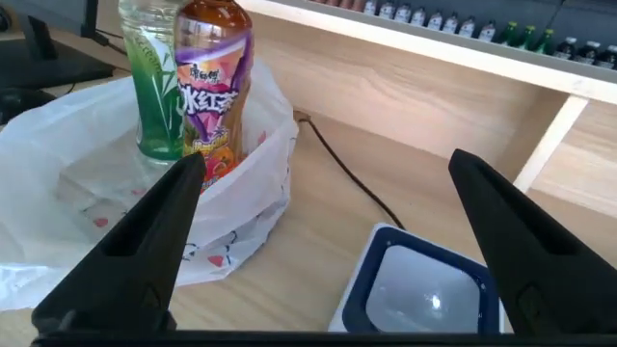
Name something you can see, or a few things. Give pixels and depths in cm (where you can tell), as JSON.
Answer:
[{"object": "scanner", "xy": [424, 289]}, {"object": "bag", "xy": [57, 193], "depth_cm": 25.1}]

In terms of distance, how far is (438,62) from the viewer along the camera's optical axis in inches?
15.80

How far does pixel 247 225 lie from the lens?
10.40 inches

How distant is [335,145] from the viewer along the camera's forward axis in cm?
43.4

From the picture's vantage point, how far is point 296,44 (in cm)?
47.9

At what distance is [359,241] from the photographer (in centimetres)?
28.8

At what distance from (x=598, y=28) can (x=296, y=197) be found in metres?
1.943

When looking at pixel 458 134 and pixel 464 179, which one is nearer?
pixel 464 179

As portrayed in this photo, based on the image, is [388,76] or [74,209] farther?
[388,76]

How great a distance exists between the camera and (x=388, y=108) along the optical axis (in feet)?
1.526

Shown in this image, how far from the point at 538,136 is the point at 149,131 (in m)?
0.449

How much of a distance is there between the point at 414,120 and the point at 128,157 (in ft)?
1.211

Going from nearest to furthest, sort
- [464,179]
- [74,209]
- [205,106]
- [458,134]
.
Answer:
[464,179] < [205,106] < [74,209] < [458,134]

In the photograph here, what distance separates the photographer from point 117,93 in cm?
29.4

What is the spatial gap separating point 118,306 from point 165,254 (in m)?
0.022

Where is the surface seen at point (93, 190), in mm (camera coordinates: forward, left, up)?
(266, 181, -14)

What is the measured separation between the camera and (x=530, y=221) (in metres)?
0.086

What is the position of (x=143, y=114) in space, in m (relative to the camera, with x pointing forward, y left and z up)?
(0.298, 0.156, 0.057)
